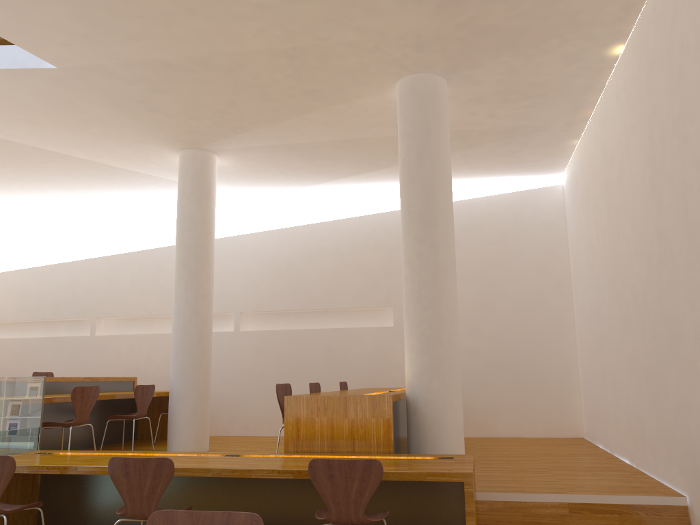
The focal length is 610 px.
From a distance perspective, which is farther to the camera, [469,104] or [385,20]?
[469,104]

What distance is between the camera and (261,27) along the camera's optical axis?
4.35m

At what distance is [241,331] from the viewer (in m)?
8.26

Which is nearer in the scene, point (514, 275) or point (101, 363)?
point (514, 275)

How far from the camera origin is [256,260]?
841 cm

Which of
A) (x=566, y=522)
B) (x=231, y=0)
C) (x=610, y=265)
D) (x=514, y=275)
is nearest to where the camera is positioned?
(x=566, y=522)

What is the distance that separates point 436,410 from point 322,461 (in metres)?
1.55

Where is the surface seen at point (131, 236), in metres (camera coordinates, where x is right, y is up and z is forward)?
(-3.25, 0.39, 9.01)

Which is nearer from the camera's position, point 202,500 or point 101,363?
point 202,500

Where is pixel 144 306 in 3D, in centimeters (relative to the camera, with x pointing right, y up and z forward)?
(-292, -63, 863)

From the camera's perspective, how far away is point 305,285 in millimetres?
8199

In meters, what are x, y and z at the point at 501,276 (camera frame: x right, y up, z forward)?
(1.92, -0.18, 7.69)

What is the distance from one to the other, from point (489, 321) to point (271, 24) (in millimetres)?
4707

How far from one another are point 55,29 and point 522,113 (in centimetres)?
403

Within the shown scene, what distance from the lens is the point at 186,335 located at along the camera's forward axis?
6.37m

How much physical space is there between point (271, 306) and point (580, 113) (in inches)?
180

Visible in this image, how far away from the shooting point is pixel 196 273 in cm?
651

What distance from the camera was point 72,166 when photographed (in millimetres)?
7500

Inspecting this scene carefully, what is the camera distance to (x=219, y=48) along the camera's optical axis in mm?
4690

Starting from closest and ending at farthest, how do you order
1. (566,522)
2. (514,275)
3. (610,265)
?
(566,522) < (610,265) < (514,275)

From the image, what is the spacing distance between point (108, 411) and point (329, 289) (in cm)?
308

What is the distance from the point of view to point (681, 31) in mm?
3339

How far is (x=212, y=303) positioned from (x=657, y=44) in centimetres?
481
